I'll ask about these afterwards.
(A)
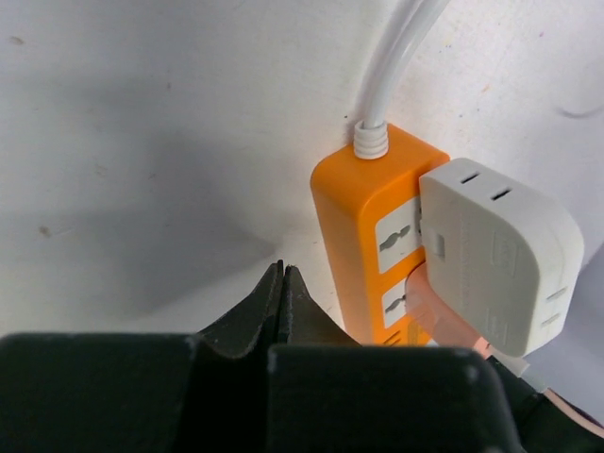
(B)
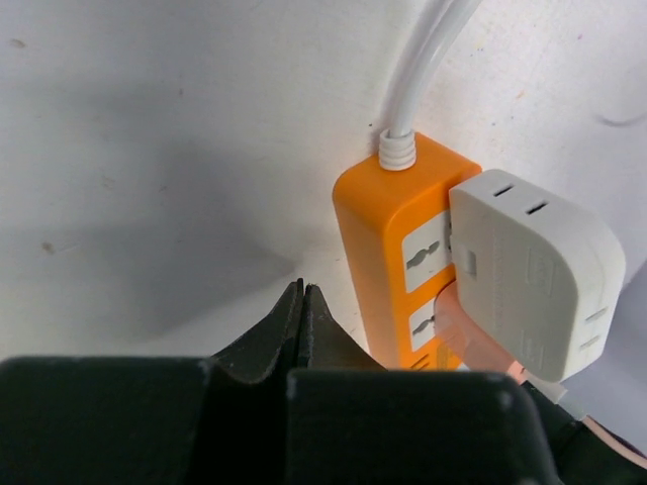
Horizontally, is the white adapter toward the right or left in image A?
right
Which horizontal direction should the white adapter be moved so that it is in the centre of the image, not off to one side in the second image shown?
left
